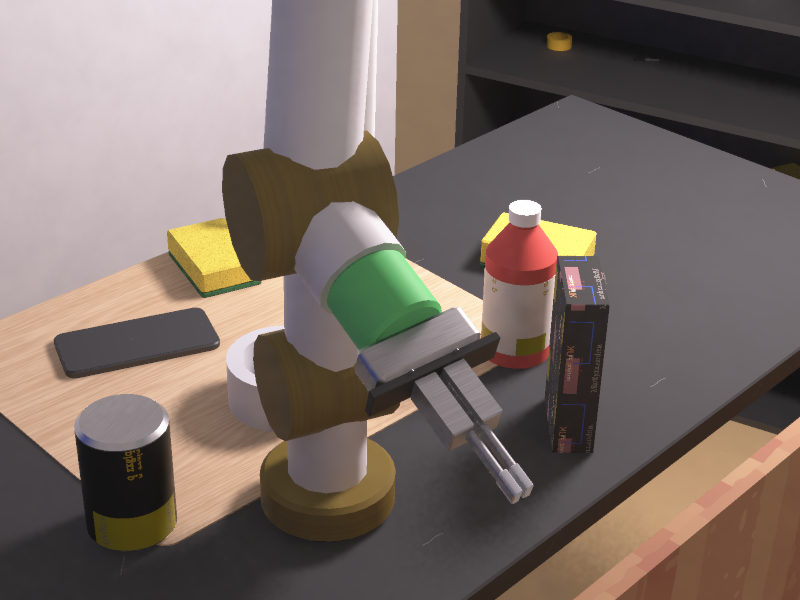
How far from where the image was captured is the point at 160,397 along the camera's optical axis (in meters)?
1.35

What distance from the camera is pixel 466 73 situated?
105.17 inches

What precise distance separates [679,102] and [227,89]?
925 mm

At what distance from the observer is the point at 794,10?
2392mm

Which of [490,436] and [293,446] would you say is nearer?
[490,436]

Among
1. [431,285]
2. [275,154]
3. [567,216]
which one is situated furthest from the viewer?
[567,216]

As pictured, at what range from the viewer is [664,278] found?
155.7 centimetres

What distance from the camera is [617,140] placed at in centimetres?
184.7

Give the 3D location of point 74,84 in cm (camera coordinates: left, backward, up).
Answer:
(40.0, -177.8, 26.5)

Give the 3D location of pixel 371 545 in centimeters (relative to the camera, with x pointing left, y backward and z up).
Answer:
(2.3, -118.6, -20.1)

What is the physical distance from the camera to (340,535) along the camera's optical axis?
1179mm

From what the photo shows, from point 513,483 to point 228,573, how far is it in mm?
374

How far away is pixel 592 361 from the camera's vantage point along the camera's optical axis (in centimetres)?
124.2

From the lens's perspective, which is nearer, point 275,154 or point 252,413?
point 275,154

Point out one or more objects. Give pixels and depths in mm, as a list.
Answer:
- bottle (520, 288): 1355 mm
- phone (135, 342): 1416 mm

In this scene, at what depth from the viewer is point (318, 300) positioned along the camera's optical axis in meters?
0.94

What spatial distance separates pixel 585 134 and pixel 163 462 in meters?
0.90

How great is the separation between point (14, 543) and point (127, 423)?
0.15 m
